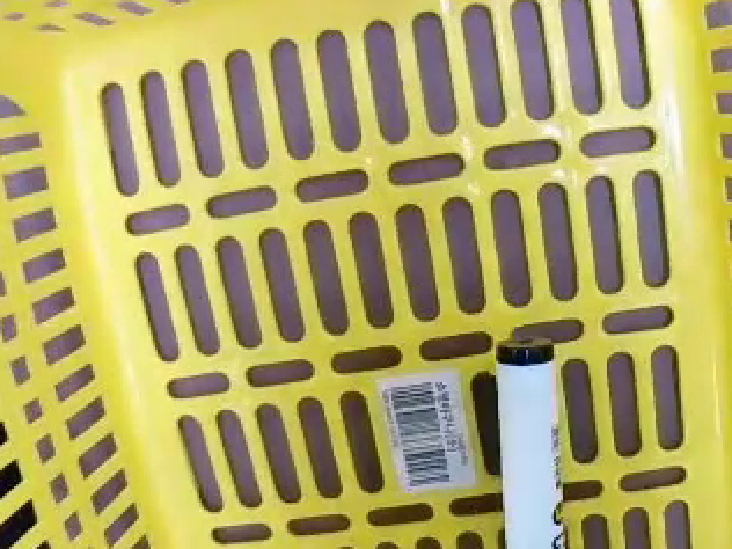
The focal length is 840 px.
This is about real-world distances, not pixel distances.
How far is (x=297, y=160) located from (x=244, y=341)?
58 millimetres

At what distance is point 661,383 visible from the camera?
0.799 feet

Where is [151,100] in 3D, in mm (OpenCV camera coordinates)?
(-66, -53, 248)

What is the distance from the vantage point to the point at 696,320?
0.238 metres

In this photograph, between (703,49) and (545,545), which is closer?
(545,545)

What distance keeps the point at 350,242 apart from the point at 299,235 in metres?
0.015

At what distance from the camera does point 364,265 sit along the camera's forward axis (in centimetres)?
24.9

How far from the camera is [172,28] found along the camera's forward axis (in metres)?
0.238

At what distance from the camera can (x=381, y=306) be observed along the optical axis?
0.251 metres

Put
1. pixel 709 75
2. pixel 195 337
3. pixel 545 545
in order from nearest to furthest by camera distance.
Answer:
pixel 545 545, pixel 709 75, pixel 195 337

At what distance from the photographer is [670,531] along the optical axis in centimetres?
25.3

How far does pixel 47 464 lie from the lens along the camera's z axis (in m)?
0.223

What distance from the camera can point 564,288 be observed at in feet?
0.793

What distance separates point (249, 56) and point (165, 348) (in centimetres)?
9.4

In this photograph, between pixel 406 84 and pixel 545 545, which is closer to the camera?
pixel 545 545

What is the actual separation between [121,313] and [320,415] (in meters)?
0.072

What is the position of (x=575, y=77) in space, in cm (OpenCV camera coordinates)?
(5.8, -5.7, 23.0)

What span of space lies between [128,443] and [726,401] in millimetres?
191

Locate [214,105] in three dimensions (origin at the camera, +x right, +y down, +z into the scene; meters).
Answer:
(-0.046, -0.051, 0.246)

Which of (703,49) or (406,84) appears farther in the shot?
(406,84)

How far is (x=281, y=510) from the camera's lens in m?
0.270

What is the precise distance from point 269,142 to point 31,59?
0.251 ft

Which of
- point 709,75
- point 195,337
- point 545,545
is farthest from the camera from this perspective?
point 195,337
